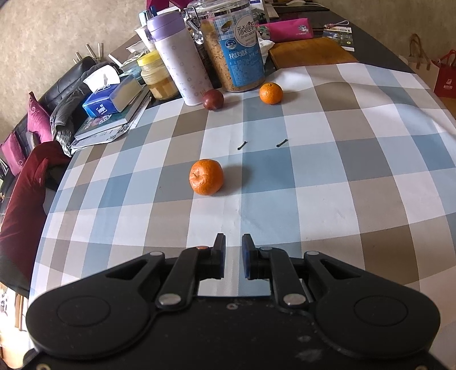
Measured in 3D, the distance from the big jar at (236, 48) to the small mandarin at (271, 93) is 0.094 m.
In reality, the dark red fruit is 0.036 m wide.
